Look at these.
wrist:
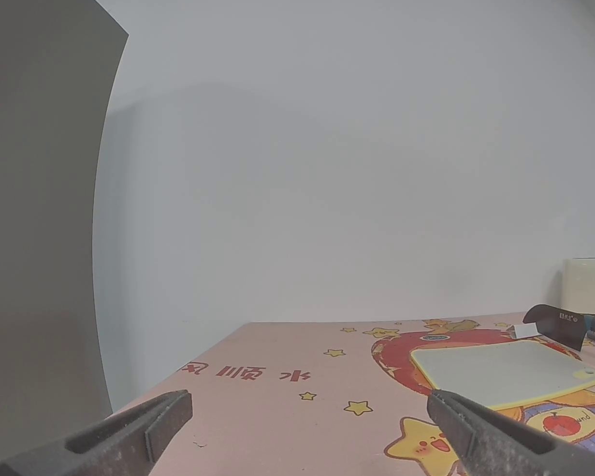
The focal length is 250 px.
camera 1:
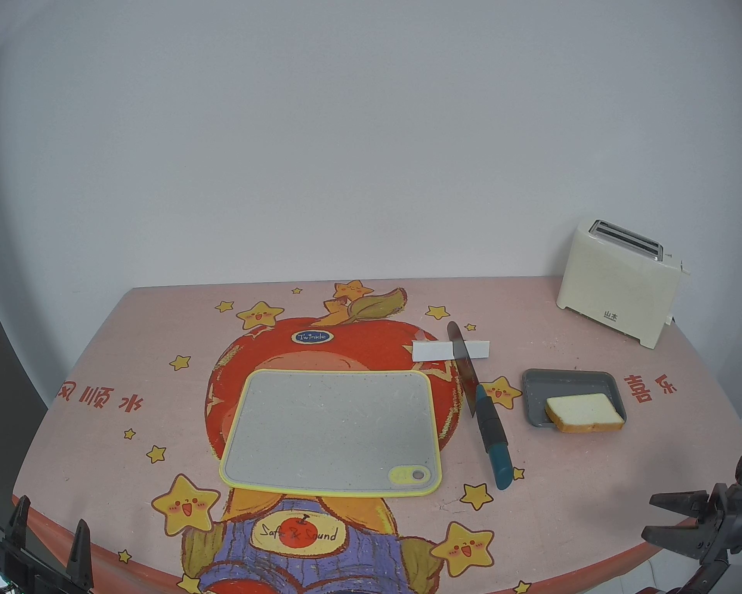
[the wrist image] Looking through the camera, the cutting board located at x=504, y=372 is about 25 centimetres away.
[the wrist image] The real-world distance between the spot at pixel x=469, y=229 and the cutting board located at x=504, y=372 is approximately 48 centimetres.
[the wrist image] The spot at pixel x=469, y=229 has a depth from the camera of 63 centimetres.
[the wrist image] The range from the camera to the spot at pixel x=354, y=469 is 14 centimetres.
